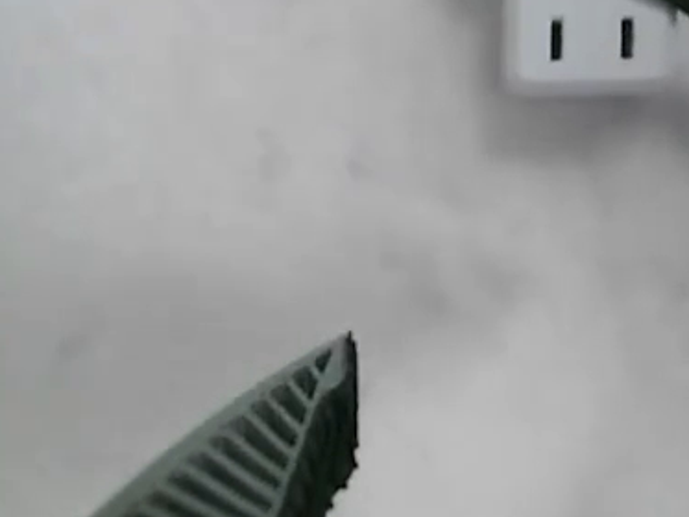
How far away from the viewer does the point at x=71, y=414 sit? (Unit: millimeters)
I'd say 183 mm.
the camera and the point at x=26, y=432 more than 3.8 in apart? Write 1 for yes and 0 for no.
1
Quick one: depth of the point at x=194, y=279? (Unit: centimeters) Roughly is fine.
Close to 17 cm.
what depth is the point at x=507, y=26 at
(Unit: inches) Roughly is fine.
I'd estimate 6 in.
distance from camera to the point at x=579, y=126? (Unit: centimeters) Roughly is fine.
15 cm, roughly.
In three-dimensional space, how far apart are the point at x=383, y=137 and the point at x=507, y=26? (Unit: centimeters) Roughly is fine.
About 3 cm, straight-line.
